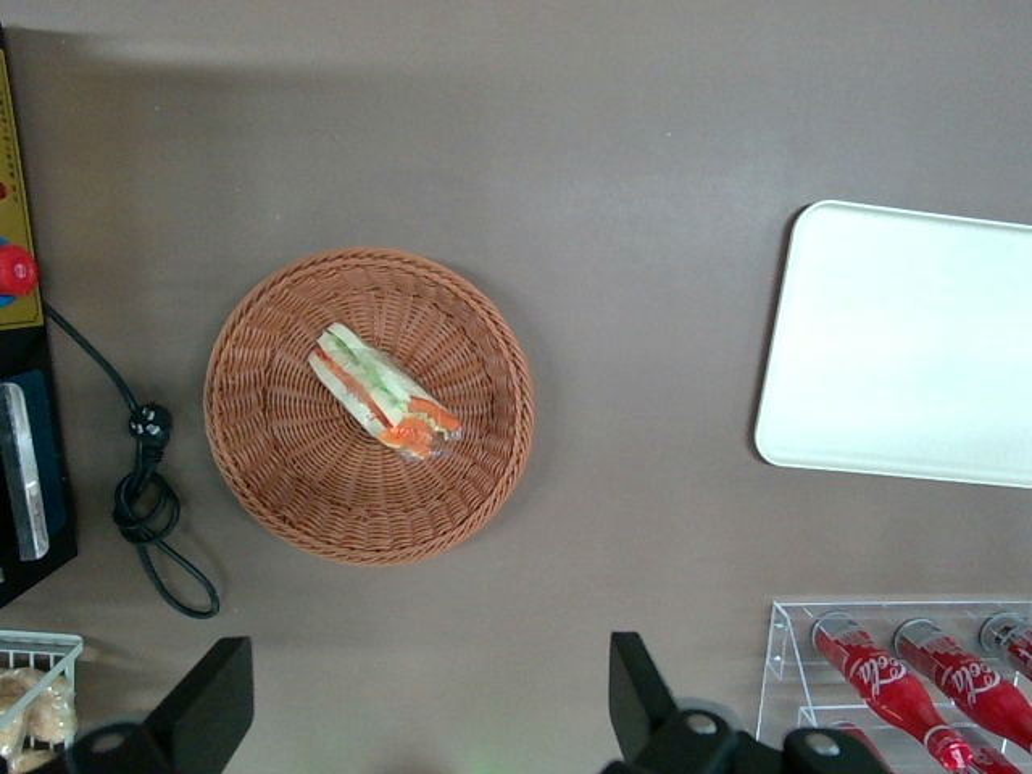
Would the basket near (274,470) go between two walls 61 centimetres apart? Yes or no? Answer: Yes
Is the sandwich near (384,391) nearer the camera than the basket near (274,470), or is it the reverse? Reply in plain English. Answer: The sandwich, I think.
